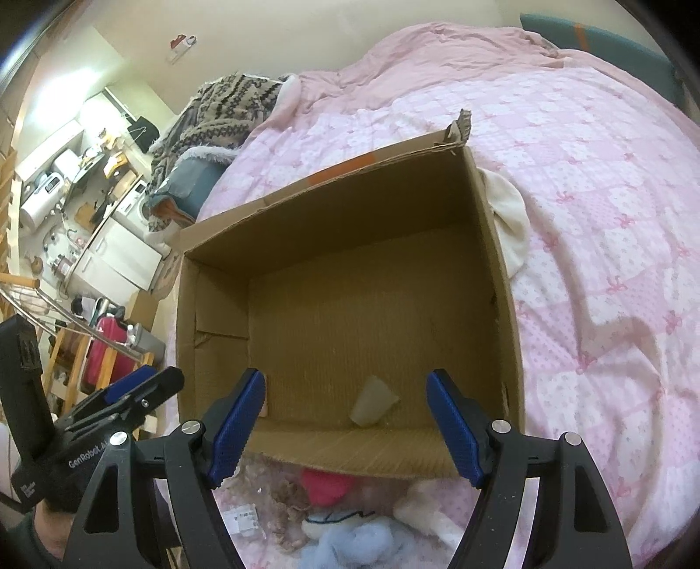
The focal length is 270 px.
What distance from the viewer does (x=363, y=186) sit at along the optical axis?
17.2 cm

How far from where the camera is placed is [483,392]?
0.620 ft

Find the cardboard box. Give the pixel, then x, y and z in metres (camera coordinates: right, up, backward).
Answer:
(350,306), at (0.002, -0.003, -0.261)

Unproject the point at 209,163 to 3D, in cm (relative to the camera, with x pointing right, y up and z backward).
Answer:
(-36.4, 36.8, -56.9)

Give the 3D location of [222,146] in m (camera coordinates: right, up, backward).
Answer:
(-0.346, 0.431, -0.590)

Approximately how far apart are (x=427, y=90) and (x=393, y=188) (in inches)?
28.25

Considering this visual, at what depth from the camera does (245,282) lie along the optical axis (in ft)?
1.076

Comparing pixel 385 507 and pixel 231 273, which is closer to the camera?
pixel 385 507

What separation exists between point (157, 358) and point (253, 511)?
1.610m

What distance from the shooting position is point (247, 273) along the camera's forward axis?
12.43 inches

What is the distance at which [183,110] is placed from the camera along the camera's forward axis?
81.6cm

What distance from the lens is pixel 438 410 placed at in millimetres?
95

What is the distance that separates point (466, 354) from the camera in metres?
0.203

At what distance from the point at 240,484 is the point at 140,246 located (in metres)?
2.842

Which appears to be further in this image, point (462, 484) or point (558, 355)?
point (558, 355)

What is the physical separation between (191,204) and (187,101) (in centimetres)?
134.4

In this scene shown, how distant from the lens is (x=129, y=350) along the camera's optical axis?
1.181 meters

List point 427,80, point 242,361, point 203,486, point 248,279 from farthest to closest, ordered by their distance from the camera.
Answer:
point 427,80, point 248,279, point 242,361, point 203,486
